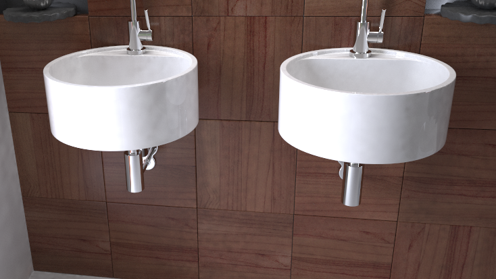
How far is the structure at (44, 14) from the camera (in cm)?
183.0
